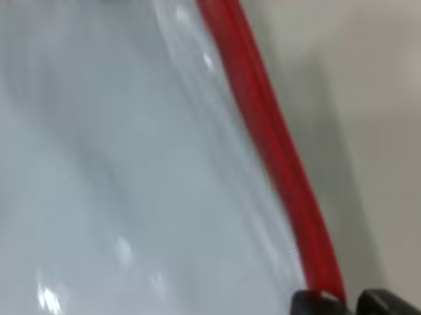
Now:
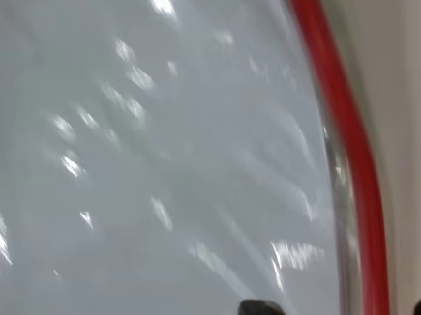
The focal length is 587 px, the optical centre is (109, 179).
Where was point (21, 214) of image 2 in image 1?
out of view
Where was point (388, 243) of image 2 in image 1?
out of view
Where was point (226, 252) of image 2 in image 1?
out of view
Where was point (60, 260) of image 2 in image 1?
out of view
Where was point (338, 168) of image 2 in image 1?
out of view
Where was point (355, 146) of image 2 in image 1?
out of view
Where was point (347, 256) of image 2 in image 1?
out of view
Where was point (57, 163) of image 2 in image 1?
out of view
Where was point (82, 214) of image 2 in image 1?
out of view
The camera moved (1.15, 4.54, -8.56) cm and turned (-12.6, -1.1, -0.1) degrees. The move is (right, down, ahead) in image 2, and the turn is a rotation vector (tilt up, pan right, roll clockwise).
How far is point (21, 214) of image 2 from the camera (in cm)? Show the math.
Same point in image 1: out of view, so can't triangulate
Estimated depth ≈ 30.8 cm
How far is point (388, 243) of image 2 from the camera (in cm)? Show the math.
Same point in image 1: out of view, so can't triangulate
Estimated depth ≈ 22.0 cm
